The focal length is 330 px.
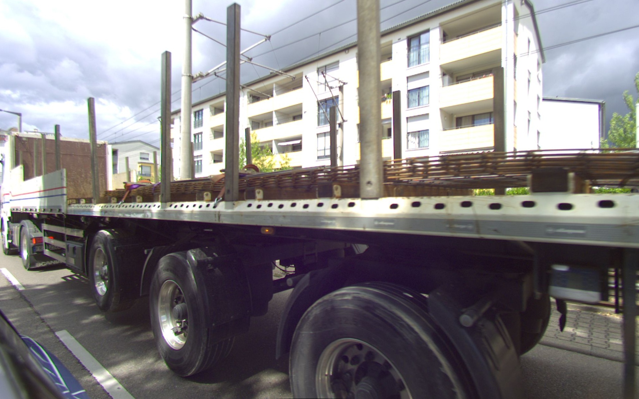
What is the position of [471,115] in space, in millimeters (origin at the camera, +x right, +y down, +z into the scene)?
(574, -295, 1212)

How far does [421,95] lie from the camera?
126cm

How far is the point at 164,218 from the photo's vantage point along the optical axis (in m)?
2.76

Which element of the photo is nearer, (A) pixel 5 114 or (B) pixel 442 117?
(B) pixel 442 117

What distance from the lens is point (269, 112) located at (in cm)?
196

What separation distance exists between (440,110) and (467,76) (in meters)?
0.16

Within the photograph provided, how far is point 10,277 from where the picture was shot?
24.2ft

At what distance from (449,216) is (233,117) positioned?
1214 mm

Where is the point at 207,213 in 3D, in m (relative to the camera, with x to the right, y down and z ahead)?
(-0.80, 0.11, 2.48)

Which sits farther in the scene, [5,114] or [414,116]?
[5,114]

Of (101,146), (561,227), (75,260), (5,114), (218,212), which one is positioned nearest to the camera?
(561,227)

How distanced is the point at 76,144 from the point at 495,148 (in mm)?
11794

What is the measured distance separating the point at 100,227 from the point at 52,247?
163 centimetres

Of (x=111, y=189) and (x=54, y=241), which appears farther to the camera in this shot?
(x=111, y=189)

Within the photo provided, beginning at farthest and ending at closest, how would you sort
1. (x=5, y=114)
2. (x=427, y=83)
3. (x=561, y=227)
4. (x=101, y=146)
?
(x=5, y=114)
(x=101, y=146)
(x=427, y=83)
(x=561, y=227)

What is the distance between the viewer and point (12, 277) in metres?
7.28

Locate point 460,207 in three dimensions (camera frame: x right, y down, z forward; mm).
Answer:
(561, 36, 1276)

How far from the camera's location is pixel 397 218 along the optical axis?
1.56m

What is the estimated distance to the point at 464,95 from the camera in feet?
4.13

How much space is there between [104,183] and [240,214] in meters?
10.2

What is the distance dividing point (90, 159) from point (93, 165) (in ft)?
0.64

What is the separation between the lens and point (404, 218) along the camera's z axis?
61.2 inches

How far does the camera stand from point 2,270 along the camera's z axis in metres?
8.23
